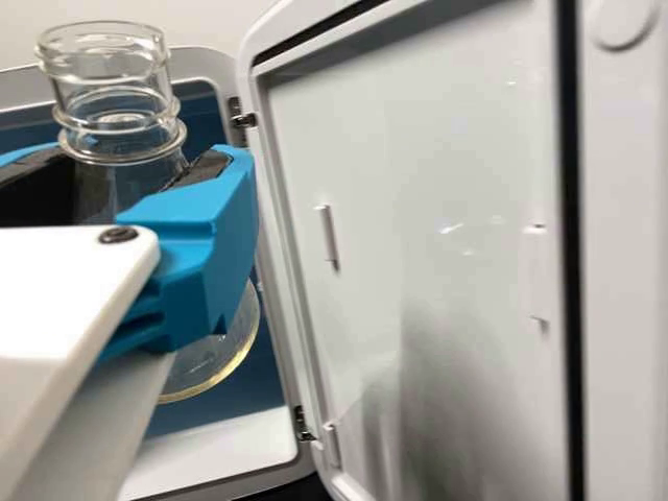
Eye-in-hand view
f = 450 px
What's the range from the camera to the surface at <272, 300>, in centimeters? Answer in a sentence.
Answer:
The z-distance from the camera to the surface at <272, 300> is 37.8 cm.
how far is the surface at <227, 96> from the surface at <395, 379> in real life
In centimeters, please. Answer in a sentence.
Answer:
In the real scene, the surface at <395, 379> and the surface at <227, 96> are separated by 23.7 cm, point to point.
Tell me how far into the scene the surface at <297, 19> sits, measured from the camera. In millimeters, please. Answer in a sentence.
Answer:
The estimated depth of the surface at <297, 19> from the camera is 247 mm.
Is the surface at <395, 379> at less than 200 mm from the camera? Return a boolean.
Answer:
False
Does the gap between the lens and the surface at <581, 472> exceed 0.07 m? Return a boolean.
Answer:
True
